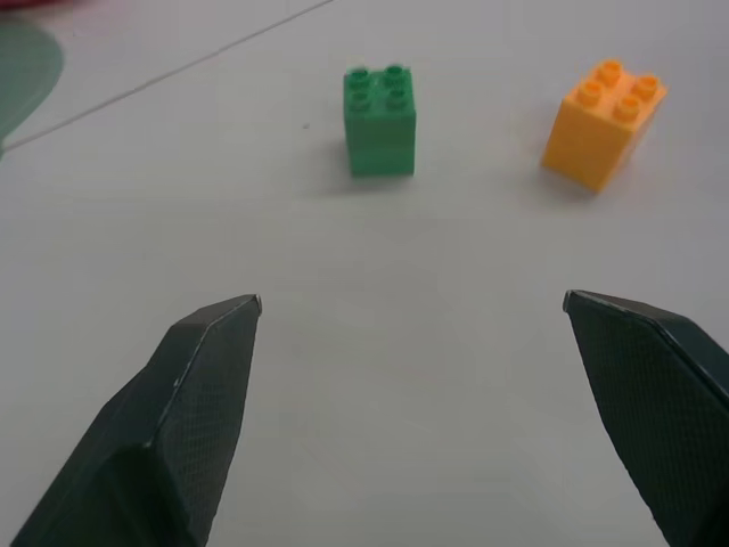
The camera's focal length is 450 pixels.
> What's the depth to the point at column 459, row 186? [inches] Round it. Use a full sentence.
From the lens, the point at column 459, row 186 is about 8 inches away.
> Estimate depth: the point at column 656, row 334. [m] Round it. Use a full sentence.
The point at column 656, row 334 has a depth from the camera of 0.07 metres.
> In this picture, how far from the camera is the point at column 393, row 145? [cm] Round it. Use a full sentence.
The camera sees the point at column 393, row 145 at a depth of 20 centimetres.
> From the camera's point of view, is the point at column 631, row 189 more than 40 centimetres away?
Nope.
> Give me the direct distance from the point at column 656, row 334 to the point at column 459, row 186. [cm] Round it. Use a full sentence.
A straight line from the point at column 656, row 334 to the point at column 459, row 186 would be 14 centimetres long.
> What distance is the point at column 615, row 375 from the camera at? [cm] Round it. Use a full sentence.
Relative to the camera, the point at column 615, row 375 sits at a depth of 8 centimetres.
